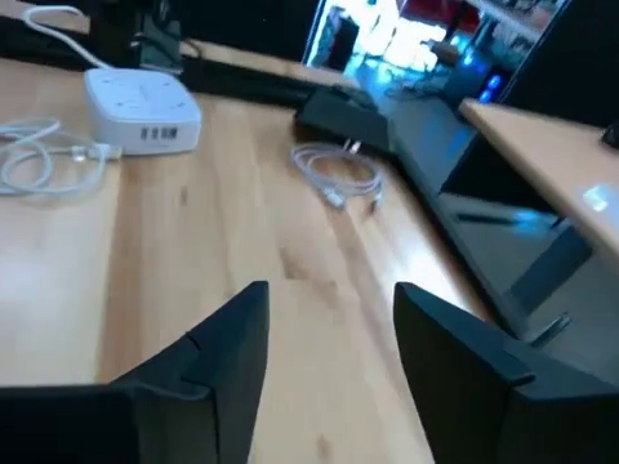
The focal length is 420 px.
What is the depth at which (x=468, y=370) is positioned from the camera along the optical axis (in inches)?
2.76

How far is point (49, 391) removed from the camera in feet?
0.114

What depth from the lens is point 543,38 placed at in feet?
5.391

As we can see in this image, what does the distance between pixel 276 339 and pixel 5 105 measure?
0.360 meters

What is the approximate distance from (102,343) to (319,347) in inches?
5.94

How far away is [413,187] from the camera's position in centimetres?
53.6

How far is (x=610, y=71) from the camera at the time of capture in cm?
175.6

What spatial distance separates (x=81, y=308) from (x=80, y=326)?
0.014m

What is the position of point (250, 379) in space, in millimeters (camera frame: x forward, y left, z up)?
(82, 11, -29)

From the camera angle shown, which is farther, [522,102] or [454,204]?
[454,204]

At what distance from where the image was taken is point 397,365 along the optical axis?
33.0 centimetres

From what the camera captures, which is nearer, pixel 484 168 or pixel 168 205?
pixel 168 205

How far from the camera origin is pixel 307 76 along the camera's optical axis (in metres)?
0.714

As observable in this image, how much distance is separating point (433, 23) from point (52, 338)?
4.614 meters

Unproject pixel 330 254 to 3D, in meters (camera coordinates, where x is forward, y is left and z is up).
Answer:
(0.400, -0.020, -0.021)

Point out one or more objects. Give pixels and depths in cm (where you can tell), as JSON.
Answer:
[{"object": "white cable", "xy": [14, 154]}, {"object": "white charger block", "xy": [143, 110], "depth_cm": 40.3}]

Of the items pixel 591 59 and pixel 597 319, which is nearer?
pixel 591 59

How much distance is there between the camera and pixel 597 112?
186.2cm
